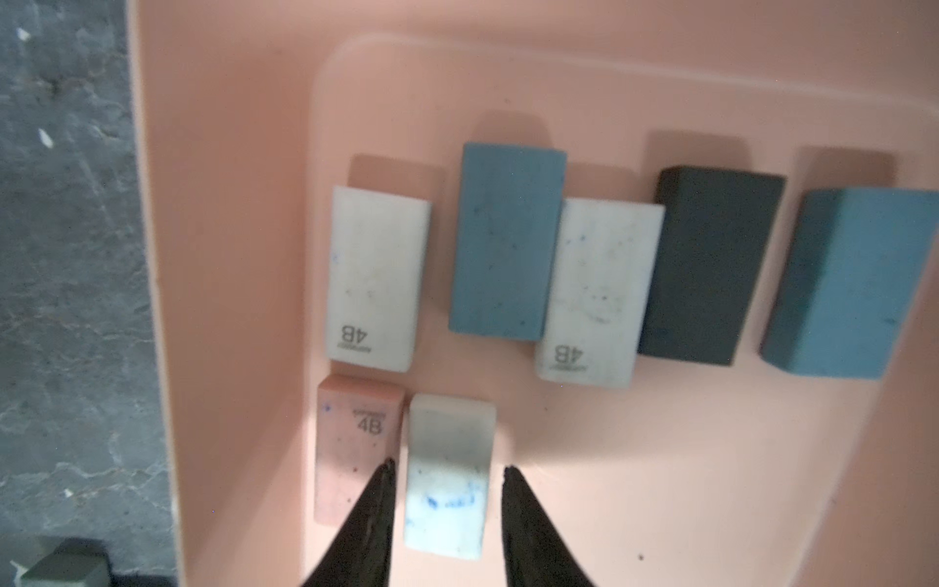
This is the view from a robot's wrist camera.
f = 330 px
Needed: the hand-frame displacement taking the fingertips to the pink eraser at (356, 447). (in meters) Go 0.030 metres left, 0.005 metres up and 0.006 metres forward.
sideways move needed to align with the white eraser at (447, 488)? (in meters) Probably 0.002 metres left.
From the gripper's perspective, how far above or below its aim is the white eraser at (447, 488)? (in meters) 0.004 metres down in the tool frame.
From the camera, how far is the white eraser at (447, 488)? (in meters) It's 0.098 metres away.
